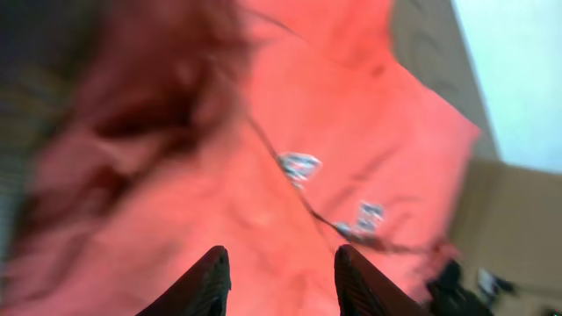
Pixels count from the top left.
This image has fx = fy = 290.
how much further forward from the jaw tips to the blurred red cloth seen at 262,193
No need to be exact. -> ~12 centimetres
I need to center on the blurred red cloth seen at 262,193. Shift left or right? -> Left
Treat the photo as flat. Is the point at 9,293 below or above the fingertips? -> Below
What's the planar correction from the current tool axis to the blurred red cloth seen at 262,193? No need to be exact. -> Left: 2 centimetres / down: 5 centimetres
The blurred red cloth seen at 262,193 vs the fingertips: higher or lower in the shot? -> Higher
